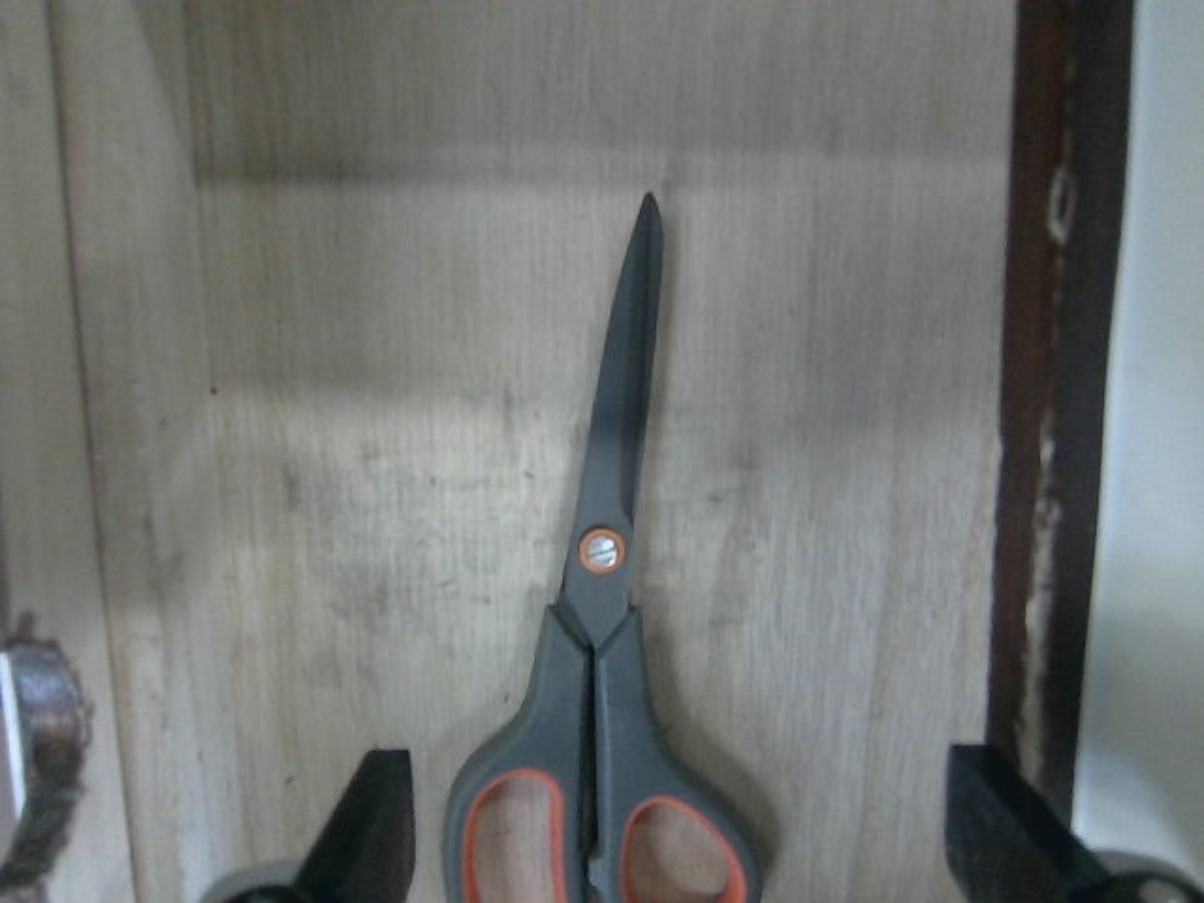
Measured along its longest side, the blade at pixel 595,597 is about 0.097 metres.
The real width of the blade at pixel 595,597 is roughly 0.012 metres.
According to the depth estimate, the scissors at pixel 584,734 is 0.208 metres from the camera.
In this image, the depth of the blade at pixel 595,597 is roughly 0.203 metres.
